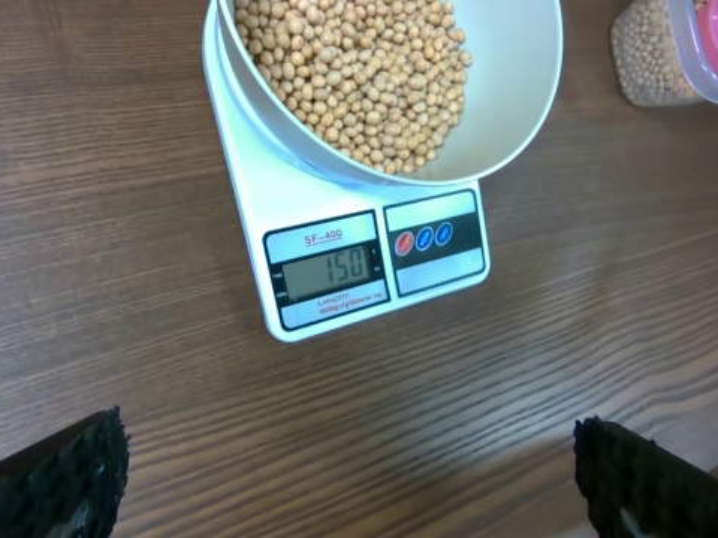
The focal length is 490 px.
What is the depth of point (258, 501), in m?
0.267
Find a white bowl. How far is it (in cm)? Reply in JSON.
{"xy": [513, 27], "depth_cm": 25.6}
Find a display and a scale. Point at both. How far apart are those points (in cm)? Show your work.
Display: at (323, 274), depth ≈ 27.0 cm
Scale: at (367, 247), depth ≈ 28.0 cm
Difference in the image plane ≈ 2.9 cm
Depth difference = 28.0 - 27.0 = 1.0 cm
Straight-line distance = sqrt(difference in the image plane^2 + depth difference^2) = sqrt(2.9^2 + 1.0^2) = 3.1 cm
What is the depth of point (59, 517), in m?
0.075
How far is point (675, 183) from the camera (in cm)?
42.4
